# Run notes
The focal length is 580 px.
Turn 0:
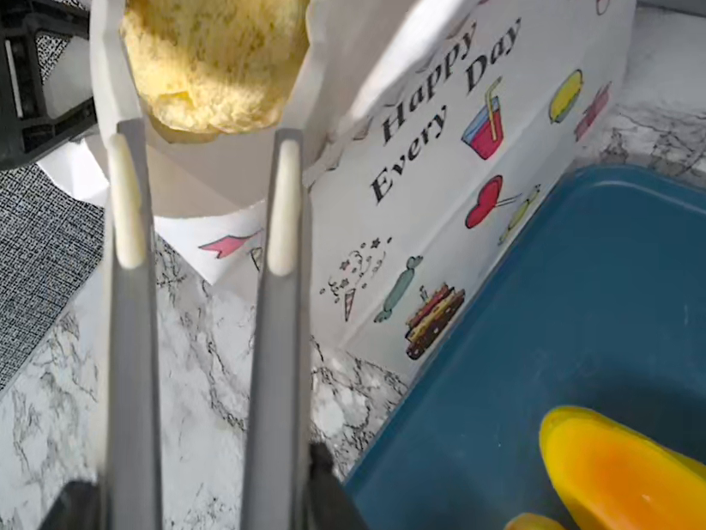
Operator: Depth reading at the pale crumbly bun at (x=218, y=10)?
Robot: 14.4 cm.
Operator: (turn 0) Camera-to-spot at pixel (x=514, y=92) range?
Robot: 28.5 cm.
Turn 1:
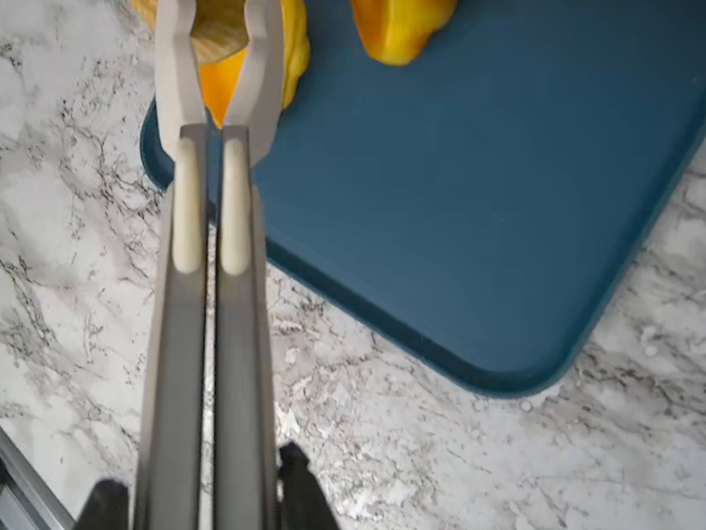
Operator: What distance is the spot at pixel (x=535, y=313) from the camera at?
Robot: 31.1 cm.
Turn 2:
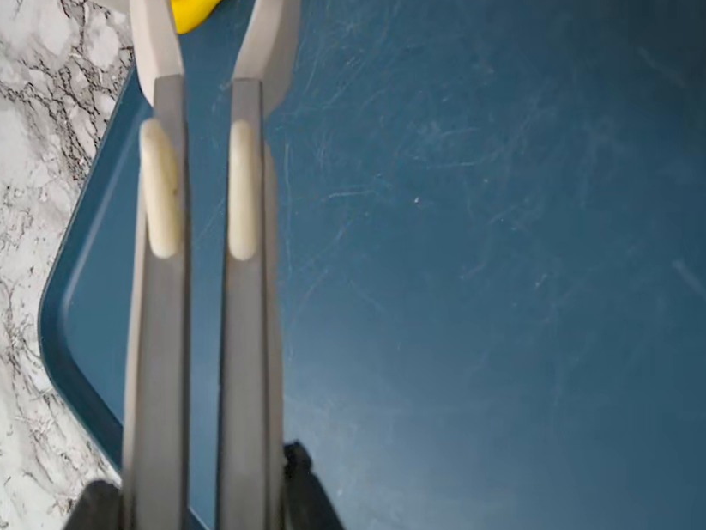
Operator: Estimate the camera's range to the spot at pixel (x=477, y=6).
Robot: 20.0 cm.
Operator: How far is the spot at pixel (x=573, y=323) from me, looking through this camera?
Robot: 19.9 cm.
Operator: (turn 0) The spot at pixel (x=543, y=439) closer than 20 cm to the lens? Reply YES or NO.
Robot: NO.
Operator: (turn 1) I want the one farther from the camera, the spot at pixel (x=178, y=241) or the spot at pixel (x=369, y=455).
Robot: The spot at pixel (x=369, y=455).
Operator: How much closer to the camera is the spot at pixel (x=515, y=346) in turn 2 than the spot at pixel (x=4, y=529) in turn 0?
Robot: 30.6 cm.
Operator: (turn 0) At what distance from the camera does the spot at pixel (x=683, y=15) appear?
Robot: 43.1 cm.
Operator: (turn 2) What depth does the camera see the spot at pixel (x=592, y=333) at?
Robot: 19.7 cm.
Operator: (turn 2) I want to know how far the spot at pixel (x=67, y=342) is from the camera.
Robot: 28.5 cm.
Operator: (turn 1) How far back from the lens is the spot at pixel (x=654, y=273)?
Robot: 30.5 cm.
